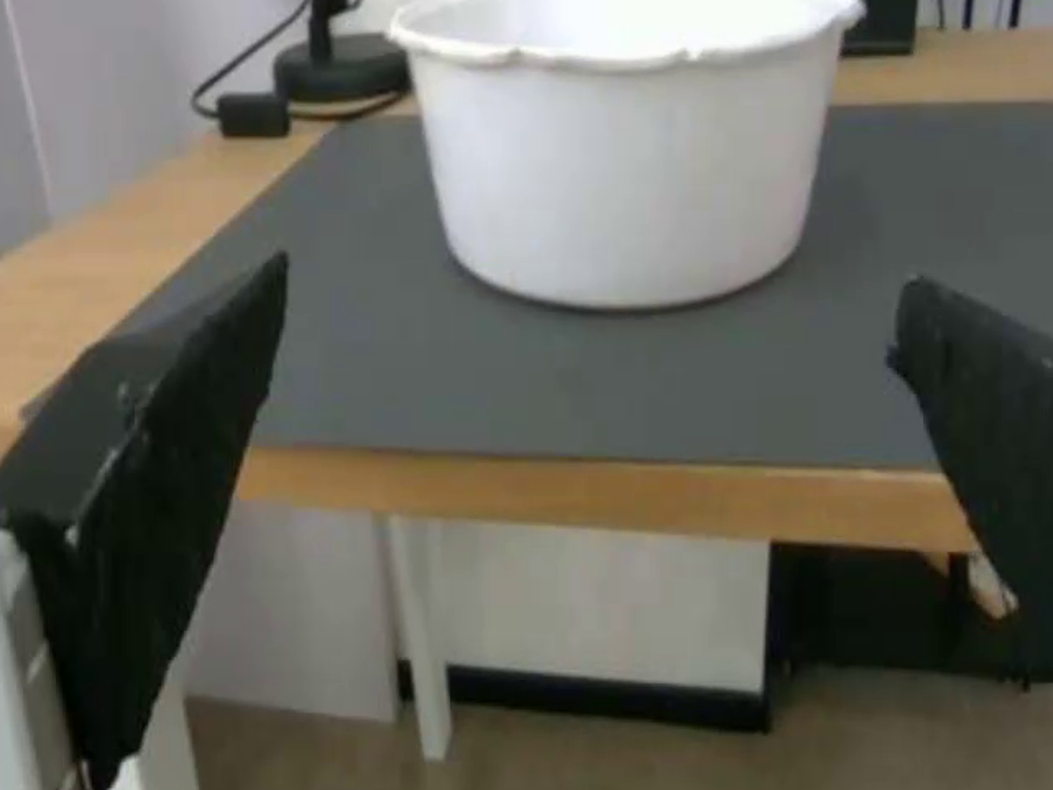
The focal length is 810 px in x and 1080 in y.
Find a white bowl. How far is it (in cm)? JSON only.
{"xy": [625, 115], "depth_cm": 33.3}
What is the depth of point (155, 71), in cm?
99.1
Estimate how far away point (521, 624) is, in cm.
119.5
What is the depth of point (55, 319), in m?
0.411
